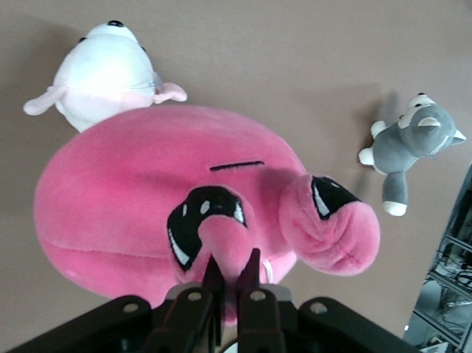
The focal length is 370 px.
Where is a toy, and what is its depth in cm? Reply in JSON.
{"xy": [142, 188], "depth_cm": 20.2}
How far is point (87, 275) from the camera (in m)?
0.199
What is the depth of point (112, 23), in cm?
38.2
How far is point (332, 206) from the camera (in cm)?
20.6
